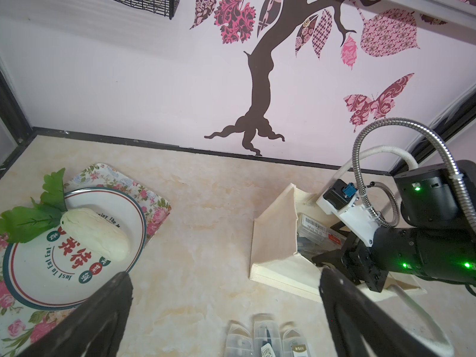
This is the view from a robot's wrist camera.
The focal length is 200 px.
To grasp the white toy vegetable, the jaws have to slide left.
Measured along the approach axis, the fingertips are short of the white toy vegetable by 19 centimeters.
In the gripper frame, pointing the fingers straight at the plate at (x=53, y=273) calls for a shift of 26 centimeters left and 18 centimeters down.
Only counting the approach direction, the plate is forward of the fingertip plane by 15 centimeters.
